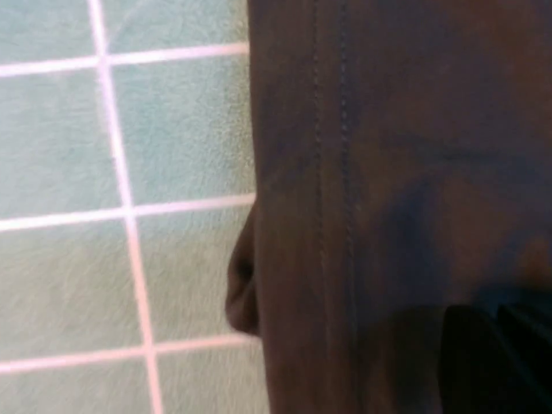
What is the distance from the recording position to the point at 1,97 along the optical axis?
0.14 m

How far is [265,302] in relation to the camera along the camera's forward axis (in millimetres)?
129

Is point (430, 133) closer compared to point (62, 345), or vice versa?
point (430, 133)

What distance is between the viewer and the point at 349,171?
124 millimetres

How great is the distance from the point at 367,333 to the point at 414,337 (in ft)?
0.04

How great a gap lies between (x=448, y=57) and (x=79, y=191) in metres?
0.10

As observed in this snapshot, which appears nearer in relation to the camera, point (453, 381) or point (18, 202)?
point (453, 381)

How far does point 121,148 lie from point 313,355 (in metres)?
0.07

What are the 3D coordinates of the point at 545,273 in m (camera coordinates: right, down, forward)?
(0.065, 0.016, 0.124)

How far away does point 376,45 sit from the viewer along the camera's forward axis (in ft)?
0.40

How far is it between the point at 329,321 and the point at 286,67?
62mm

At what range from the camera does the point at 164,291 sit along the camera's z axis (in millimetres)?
144

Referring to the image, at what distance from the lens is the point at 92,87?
0.14 metres

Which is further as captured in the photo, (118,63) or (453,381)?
(118,63)

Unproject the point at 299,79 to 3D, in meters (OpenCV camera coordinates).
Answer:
(0.006, -0.031, 0.125)

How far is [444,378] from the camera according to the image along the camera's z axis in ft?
0.38

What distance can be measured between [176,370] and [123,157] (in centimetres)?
6.1

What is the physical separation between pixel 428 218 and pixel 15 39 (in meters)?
0.11

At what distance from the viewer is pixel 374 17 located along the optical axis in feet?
0.40

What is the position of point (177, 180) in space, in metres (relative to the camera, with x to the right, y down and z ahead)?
(-0.026, -0.007, 0.140)

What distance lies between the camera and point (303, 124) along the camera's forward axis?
0.12 metres
